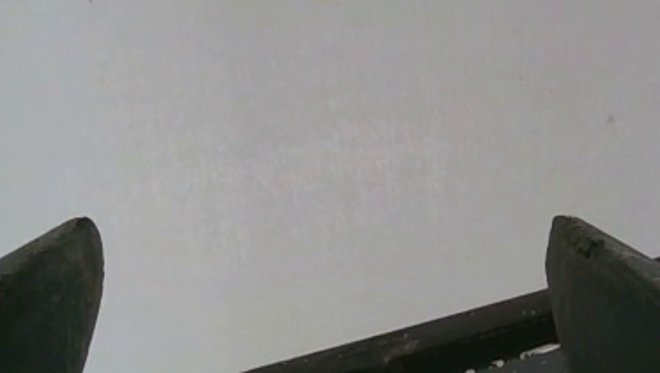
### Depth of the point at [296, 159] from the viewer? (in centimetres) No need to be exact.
33 cm.

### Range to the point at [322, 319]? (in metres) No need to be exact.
0.36 m.

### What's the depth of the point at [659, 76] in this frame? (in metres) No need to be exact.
0.38 m.

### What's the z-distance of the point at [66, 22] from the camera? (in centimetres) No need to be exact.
28 cm.

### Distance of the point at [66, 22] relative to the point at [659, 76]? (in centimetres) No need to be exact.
29 cm.

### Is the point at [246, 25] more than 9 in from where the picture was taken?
Yes.

